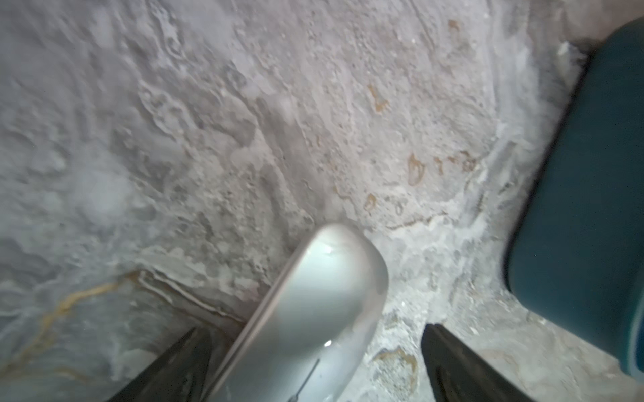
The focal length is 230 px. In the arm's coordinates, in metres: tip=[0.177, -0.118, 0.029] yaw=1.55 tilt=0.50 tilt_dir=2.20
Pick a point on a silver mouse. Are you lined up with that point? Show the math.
Silver mouse: at (313, 306)
Where the gripper would land: (316, 329)
Offset right in the picture ≈ -0.001 m
Offset up in the picture ≈ 0.010 m
Picture right, in the arm's axes = (cos(yaw), sin(yaw)) = (cos(1.55), sin(1.55)) = (0.021, 1.000)
Picture up, in the arm's axes = (-sin(yaw), cos(yaw)) = (-1.000, 0.021)
Move = offset right · picture right + offset up · picture up = -0.001 · (0.021, 1.000) + 0.010 · (-1.000, 0.021) = (-0.010, -0.001) m
New position = tip + move = (0.177, -0.118) + (-0.010, -0.001) = (0.167, -0.119) m
Length of the move = √((-0.010)² + (-0.001)²) = 0.010 m
Lined up (within 0.02 m)? 0.010 < 0.02, so yes
